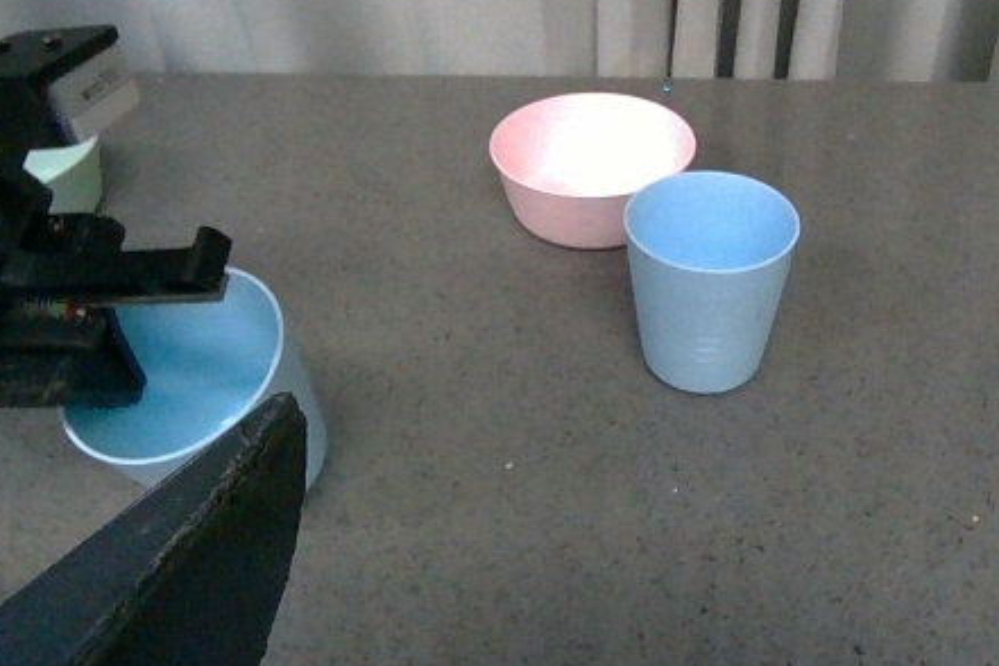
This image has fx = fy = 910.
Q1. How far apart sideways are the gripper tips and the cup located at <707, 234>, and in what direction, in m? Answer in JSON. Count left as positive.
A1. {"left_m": -0.04}

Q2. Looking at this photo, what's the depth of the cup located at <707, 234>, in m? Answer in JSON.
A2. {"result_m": 0.44}

